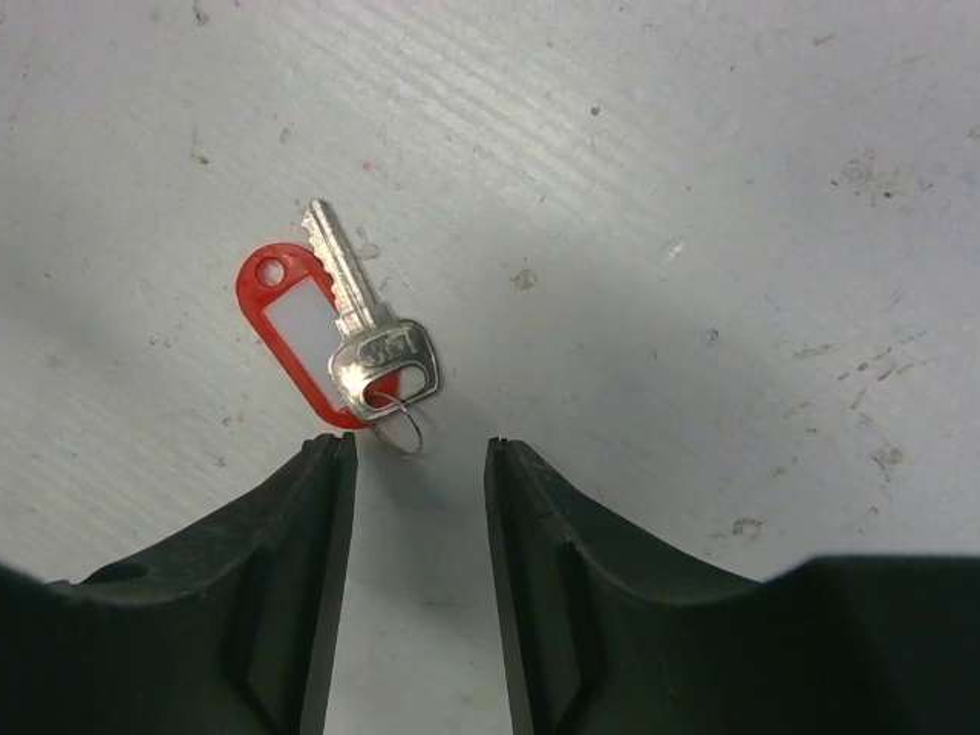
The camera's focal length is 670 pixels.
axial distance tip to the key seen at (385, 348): 2.1 cm
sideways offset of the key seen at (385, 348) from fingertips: left: 0.8 cm
